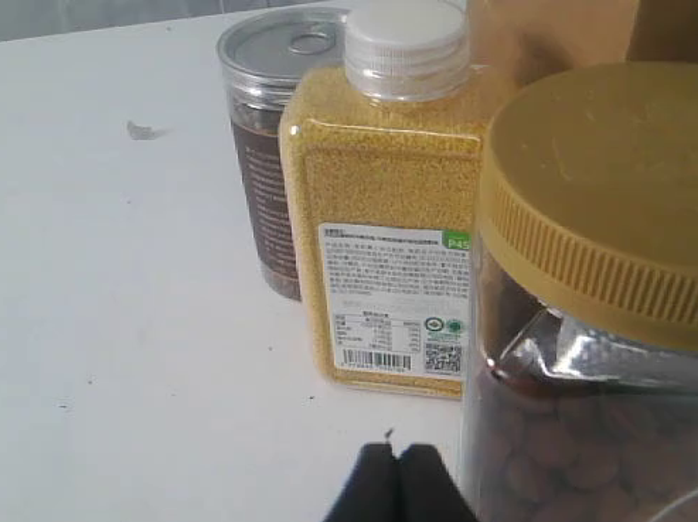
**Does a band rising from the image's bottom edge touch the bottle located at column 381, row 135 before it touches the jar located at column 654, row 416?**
no

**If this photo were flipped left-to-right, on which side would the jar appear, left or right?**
left

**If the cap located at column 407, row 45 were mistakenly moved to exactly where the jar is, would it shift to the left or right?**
right

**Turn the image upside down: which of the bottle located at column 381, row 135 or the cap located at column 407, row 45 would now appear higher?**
the bottle

